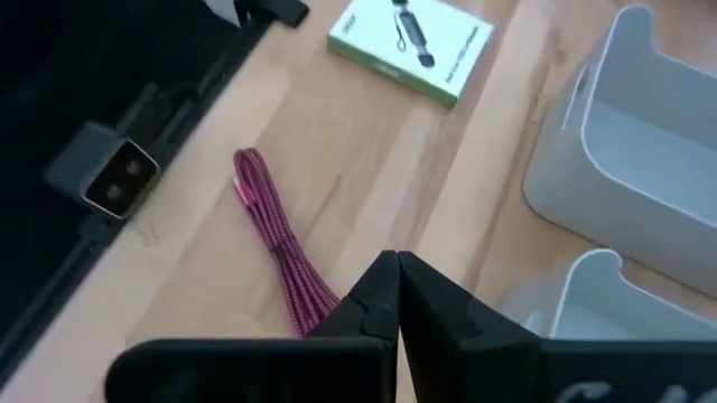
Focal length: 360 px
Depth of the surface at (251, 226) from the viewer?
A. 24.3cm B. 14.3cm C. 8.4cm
A. 24.3cm
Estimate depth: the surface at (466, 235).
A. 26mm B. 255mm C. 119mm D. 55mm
B. 255mm
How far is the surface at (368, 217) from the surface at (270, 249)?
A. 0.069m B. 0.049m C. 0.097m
A. 0.069m
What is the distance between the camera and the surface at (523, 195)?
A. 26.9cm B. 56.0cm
A. 26.9cm
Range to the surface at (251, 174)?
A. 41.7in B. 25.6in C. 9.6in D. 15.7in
C. 9.6in
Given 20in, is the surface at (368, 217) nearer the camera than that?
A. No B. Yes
B. Yes
